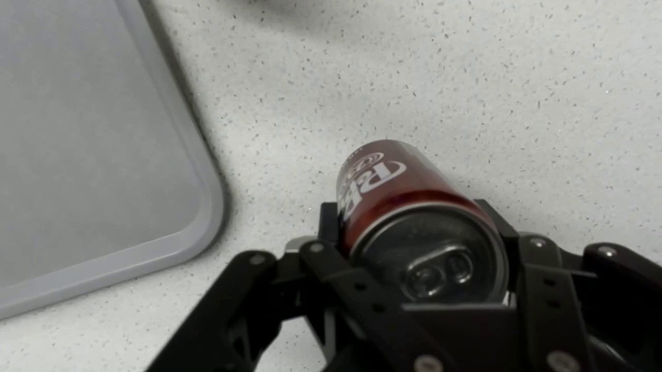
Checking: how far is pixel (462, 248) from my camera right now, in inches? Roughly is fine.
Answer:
From the viewpoint of this photo, pixel (462, 248) is 5 in away.
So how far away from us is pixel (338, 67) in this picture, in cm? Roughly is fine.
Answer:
The camera sees pixel (338, 67) at a depth of 27 cm.
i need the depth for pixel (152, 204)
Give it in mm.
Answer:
The camera sees pixel (152, 204) at a depth of 296 mm.
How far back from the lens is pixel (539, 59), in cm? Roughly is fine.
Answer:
In this image, the depth of pixel (539, 59) is roughly 28 cm.
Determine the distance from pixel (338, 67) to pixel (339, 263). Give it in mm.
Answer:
Pixel (339, 263) lies at a distance from pixel (338, 67) of about 194 mm.
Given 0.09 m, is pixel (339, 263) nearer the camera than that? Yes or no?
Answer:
No
